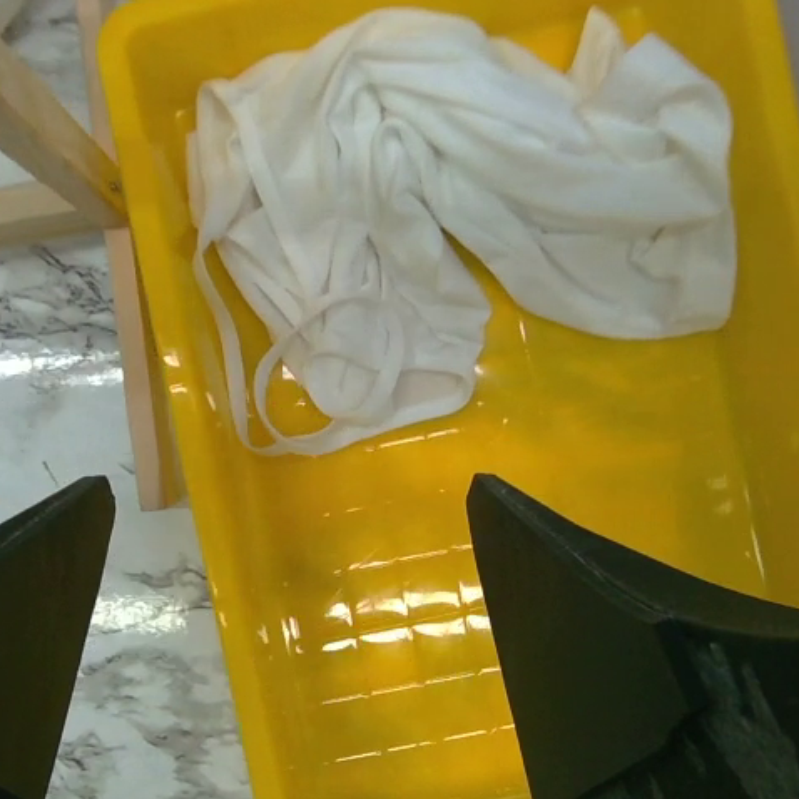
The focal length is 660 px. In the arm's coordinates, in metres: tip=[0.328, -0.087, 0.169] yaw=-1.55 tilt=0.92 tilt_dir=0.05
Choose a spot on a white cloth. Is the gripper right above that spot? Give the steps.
White cloth: pixel (412, 129)
Going straight down, the gripper lands at: (314, 463)
Error right in the image ≈ 0.043 m
Error up in the image ≈ 0.133 m
Image right, in the arm's axes = (cos(yaw), sin(yaw)) = (cos(-1.55), sin(-1.55)) = (0.021, -1.000)
Image up, in the arm's axes = (-sin(yaw), cos(yaw)) = (1.000, 0.021)
Move = error right × image right + error up × image up = 0.043 × (0.021, -1.000) + 0.133 × (1.000, 0.021) = (0.134, -0.040) m
Target = tip + move = (0.328, -0.087) + (0.134, -0.040) = (0.462, -0.127) m
Length of the move = √(0.134² + (-0.040)²) = 0.140 m
Lined up (within 0.02 m)? 0.140 ≥ 0.02, so no
